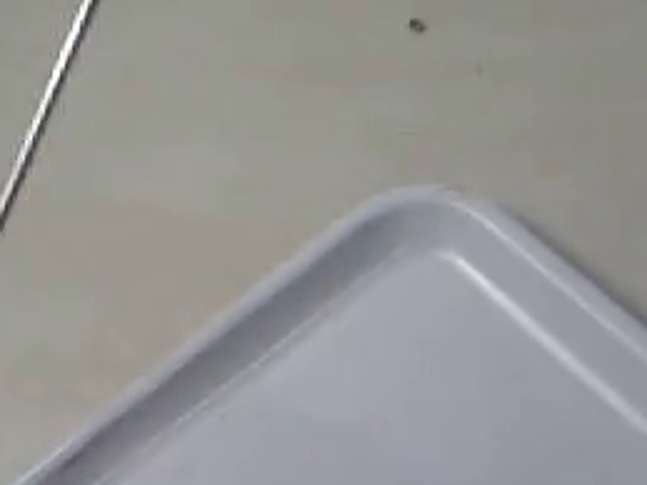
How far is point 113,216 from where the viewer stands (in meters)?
0.40

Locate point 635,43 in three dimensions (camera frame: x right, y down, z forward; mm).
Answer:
(92, -58, 378)

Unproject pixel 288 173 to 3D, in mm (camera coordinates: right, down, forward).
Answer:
(-11, -21, 388)

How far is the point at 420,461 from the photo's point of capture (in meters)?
0.32

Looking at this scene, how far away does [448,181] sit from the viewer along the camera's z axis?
1.211 ft

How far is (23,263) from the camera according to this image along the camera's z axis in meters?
0.40

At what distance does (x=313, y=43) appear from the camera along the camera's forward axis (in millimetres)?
418

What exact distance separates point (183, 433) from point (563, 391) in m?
0.10

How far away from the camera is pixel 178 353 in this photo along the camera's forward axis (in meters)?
0.35

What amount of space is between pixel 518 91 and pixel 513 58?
0.044ft

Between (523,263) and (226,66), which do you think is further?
(226,66)

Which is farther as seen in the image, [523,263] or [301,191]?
[301,191]

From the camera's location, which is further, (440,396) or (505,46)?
(505,46)

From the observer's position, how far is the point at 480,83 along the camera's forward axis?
0.39 m

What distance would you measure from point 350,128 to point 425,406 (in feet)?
0.34

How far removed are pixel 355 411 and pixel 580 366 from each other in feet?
0.20

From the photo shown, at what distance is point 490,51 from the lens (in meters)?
0.39

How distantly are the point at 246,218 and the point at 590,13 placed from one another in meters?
0.12

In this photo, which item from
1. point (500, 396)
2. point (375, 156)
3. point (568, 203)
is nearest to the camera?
point (500, 396)

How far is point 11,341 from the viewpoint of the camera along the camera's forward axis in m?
0.38

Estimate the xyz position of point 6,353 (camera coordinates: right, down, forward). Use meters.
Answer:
(-0.099, 0.035, 0.379)

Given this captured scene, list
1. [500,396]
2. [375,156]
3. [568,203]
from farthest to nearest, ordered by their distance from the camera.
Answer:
[375,156], [568,203], [500,396]

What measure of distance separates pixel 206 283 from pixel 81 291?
43 millimetres
